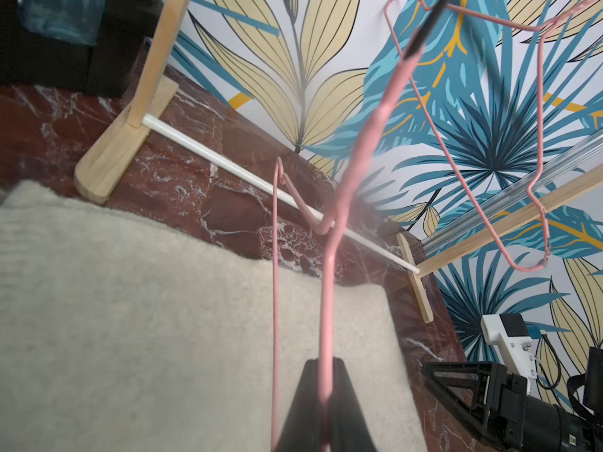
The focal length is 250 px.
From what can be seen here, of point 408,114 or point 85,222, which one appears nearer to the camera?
point 85,222

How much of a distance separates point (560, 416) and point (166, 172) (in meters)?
0.495

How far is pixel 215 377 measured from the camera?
20.6 centimetres

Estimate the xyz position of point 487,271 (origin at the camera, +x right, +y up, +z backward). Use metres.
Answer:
(0.511, -0.117, -0.652)

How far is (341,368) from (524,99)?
67.4 cm

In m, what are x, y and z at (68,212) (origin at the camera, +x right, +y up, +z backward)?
(-0.171, 0.009, -0.202)

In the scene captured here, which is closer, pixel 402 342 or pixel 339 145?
pixel 402 342

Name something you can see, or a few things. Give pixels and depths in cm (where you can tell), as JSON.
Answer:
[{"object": "scarf", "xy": [118, 313], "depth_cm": 19.0}, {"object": "wire", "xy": [330, 274]}]

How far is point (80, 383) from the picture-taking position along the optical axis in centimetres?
16.2

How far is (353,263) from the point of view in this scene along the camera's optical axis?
1.531 feet

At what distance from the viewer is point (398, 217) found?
2.384 ft

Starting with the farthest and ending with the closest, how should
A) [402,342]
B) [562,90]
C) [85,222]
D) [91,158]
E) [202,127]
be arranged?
[562,90]
[402,342]
[202,127]
[91,158]
[85,222]

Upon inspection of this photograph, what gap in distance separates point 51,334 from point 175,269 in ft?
0.268

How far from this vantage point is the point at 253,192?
0.390 m

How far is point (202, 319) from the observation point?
0.223 m

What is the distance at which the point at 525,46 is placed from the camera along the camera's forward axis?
0.420m

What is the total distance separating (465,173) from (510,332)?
43.7cm

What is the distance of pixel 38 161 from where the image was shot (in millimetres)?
236
